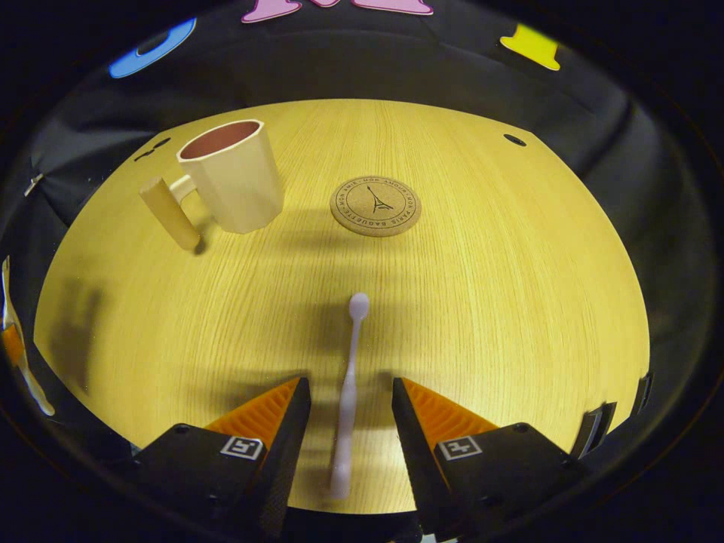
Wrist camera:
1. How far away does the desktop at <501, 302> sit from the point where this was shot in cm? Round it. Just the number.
18
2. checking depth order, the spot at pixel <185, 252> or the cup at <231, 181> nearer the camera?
cup at <231, 181>
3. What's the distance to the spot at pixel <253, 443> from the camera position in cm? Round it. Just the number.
6
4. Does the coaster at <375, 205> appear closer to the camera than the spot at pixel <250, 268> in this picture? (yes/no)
No
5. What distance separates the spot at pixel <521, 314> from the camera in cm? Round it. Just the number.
17
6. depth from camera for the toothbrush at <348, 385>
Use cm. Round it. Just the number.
15
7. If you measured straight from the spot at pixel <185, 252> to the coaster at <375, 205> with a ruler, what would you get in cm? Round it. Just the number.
21
